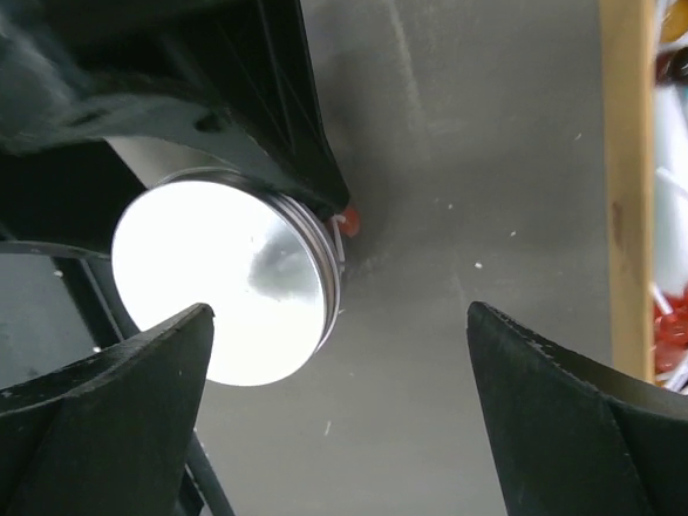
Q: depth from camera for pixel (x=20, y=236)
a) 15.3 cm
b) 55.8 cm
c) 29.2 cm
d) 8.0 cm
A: a
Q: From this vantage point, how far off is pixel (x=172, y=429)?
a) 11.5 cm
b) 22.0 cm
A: a
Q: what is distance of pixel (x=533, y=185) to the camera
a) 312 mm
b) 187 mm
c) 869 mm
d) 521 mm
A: b
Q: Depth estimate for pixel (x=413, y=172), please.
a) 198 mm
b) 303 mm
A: a
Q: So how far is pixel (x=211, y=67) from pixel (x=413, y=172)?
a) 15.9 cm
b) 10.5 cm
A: b
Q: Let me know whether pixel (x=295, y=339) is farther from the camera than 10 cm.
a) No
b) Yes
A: b
